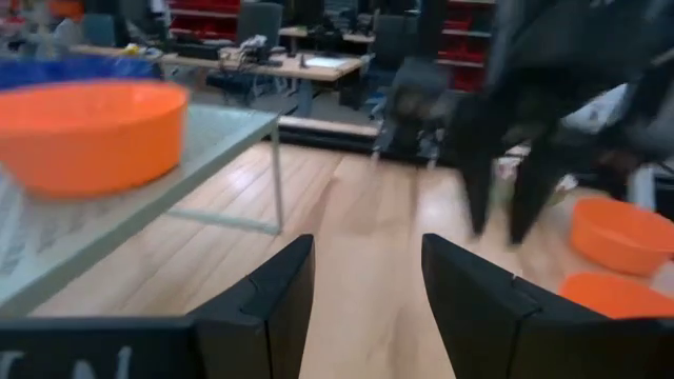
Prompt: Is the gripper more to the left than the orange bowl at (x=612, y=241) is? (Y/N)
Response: Y

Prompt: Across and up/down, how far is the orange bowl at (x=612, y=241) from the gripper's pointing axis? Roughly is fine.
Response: Right: 31 centimeters, then down: 13 centimeters

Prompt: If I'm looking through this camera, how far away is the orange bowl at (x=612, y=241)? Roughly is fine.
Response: Approx. 40 centimeters

